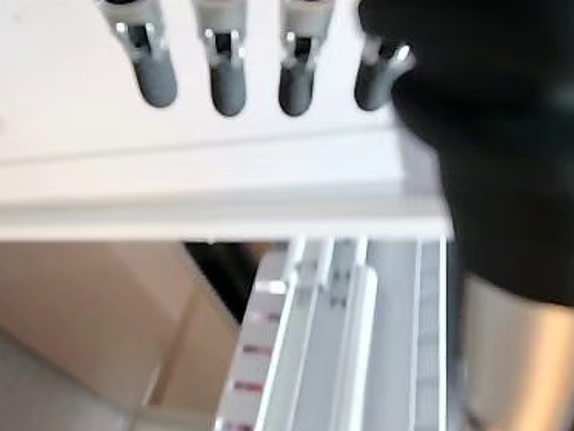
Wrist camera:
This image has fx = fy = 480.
### How far is the spot at pixel (128,0) from where the picture was taken?
The spot at pixel (128,0) appears at a camera distance of 4.9 inches.

### From the camera's point of view, is the spot at pixel (86,130) or the spot at pixel (145,51) farther away?
Seen from the camera, of the spot at pixel (145,51) and the spot at pixel (86,130) the further one is the spot at pixel (86,130).

### Guess how far the spot at pixel (525,60) is from the lens.
From where the picture was taken, the spot at pixel (525,60) is about 2.1 inches away.

### The spot at pixel (376,10) — depth?
In this image, the depth of the spot at pixel (376,10) is roughly 2.6 inches.

### Give me the depth of the spot at pixel (382,125).
Seen from the camera, the spot at pixel (382,125) lies at a depth of 10.6 inches.

### Depth of the spot at pixel (525,328) from the viewer?
The z-distance from the camera to the spot at pixel (525,328) is 3.3 inches.

### What is the true 3D distance from the spot at pixel (128,0) to the spot at pixel (525,60)?
The spot at pixel (128,0) and the spot at pixel (525,60) sit about 4.1 inches from each other.

